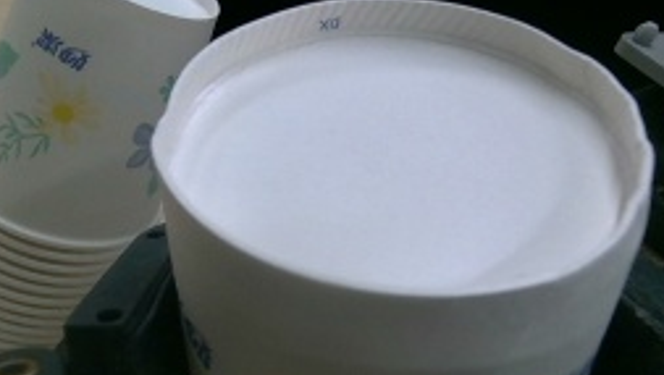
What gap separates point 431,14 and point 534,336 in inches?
2.03

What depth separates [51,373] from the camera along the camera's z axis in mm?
64

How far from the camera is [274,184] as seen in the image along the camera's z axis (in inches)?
2.58

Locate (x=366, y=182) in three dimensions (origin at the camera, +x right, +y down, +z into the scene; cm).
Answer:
(0.4, -0.1, 6.6)

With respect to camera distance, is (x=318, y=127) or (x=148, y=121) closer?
(x=318, y=127)

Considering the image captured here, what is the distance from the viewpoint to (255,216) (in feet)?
0.203

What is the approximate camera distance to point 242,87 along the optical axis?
0.079 metres

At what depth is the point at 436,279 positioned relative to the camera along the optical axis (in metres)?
0.055

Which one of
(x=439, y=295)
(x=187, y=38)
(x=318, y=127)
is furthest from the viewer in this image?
(x=187, y=38)

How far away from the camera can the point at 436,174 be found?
6.7cm

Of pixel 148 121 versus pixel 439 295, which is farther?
pixel 148 121

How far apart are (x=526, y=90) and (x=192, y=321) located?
0.175ft

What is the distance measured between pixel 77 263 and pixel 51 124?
4.9 centimetres

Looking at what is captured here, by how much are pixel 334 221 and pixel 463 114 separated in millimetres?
25

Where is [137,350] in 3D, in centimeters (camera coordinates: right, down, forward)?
(-2.4, 2.0, 6.8)

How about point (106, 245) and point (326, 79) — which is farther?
point (106, 245)

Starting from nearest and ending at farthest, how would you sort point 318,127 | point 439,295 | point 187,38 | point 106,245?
point 439,295, point 318,127, point 187,38, point 106,245

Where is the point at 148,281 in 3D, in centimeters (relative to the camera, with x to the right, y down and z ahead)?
(-2.5, 1.3, 7.7)

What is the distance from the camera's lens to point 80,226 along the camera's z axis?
179mm

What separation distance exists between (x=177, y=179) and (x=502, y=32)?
0.051 metres

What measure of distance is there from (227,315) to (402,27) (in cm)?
5.2

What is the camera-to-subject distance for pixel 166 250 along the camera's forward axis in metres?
0.086

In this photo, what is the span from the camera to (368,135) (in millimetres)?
72
